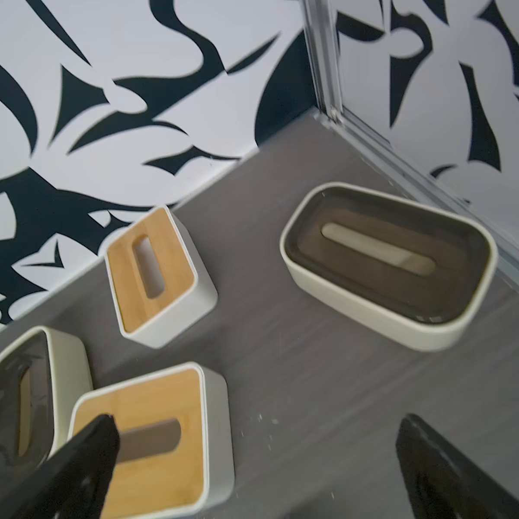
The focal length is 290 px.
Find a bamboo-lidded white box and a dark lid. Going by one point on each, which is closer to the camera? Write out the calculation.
Bamboo-lidded white box: at (162, 289), depth ≈ 39.1 cm
Dark lid: at (402, 254), depth ≈ 28.4 cm
Compare the depths: 28.4 < 39.1
Closer: dark lid
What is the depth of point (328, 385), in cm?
31.8
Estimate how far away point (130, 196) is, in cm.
53.5
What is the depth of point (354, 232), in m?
0.315
